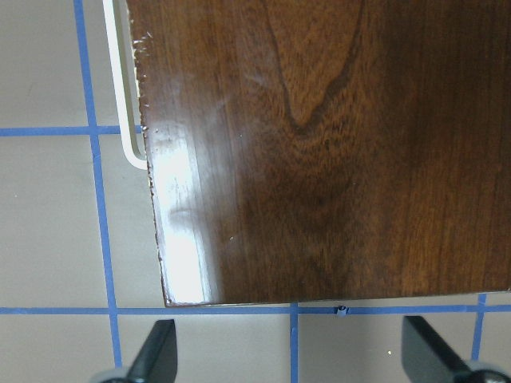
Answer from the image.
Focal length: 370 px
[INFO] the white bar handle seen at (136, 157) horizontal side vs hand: left
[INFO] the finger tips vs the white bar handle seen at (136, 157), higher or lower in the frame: lower
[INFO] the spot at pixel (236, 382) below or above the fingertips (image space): below
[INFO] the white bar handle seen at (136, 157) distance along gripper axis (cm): 13.9
